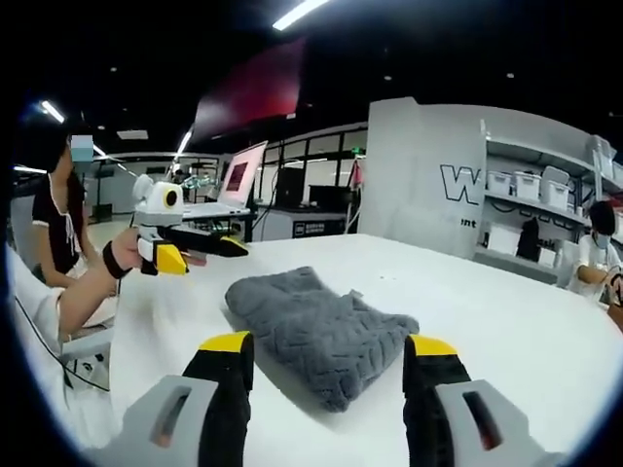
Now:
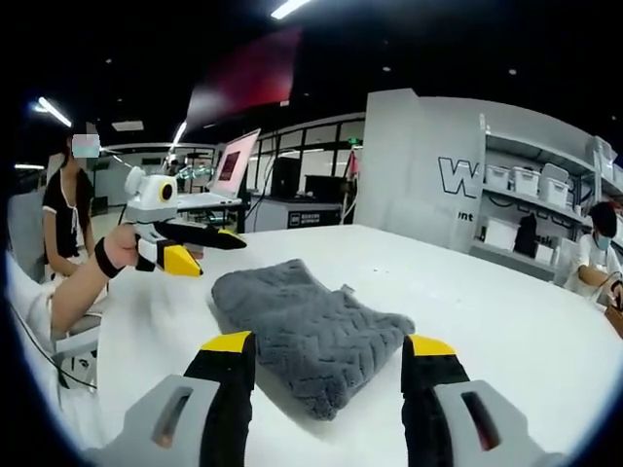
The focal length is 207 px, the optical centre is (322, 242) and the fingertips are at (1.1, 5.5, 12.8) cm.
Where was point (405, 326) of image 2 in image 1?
[411, 326]
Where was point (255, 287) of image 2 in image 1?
[269, 292]
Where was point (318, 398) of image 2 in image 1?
[333, 390]
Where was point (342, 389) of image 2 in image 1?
[355, 381]
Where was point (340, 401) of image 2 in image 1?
[353, 392]
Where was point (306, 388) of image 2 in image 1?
[322, 382]
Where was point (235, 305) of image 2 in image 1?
[252, 308]
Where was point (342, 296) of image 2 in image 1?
[351, 300]
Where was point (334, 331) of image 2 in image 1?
[346, 331]
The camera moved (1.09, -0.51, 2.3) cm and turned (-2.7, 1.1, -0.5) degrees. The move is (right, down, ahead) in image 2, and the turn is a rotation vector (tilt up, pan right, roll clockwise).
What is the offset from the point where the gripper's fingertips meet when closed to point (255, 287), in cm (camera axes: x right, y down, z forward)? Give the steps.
Same point in image 1: (269, 292)
Lens distortion: too large to triangulate
Depth ≈ 31.8 cm
Right of the camera ≈ -11.0 cm
Down from the camera ≈ 7.3 cm
Offset = (right, down, depth) - fingertips = (-11.0, 7.3, 31.8) - (1.1, 5.5, 12.8) = (-12.1, 1.8, 19.0) cm
Between the fingers? no
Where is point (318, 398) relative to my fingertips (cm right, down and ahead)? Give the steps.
Same point in image 1: (333, 390)
Lens distortion: too large to triangulate
Depth ≈ 15.3 cm
Right of the camera ≈ -0.4 cm
Down from the camera ≈ 14.7 cm
Offset = (right, down, depth) - fingertips = (-0.4, 14.7, 15.3) - (1.1, 5.5, 12.8) = (-1.5, 9.2, 2.5) cm
Between the fingers? no
